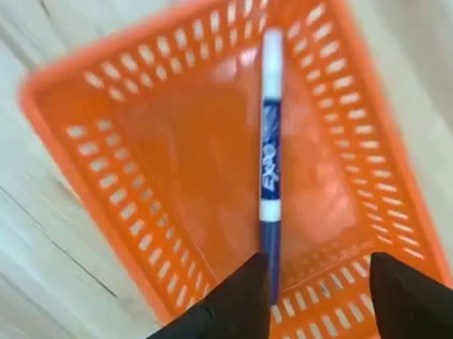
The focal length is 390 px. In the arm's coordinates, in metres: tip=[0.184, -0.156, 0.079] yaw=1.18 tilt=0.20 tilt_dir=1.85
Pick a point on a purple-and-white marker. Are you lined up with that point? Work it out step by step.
Purple-and-white marker: pixel (271, 137)
Where the gripper would land: (279, 197)
Error right in the picture ≈ -0.003 m
Error up in the picture ≈ 0.029 m
Picture right, in the arm's axes = (cos(yaw), sin(yaw)) = (cos(1.18), sin(1.18)) = (0.381, 0.925)
Picture up, in the arm's axes = (-sin(yaw), cos(yaw)) = (-0.925, 0.381)
Move = error right × picture right + error up × picture up = -0.003 × (0.381, 0.925) + 0.029 × (-0.925, 0.381) = (-0.028, 0.008) m
Goal = tip + move = (0.184, -0.156) + (-0.028, 0.008) = (0.156, -0.148) m
Distance to move = √((-0.028)² + 0.008²) = 0.029 m
Lined up (within 0.02 m)? 0.029 ≥ 0.02, so no
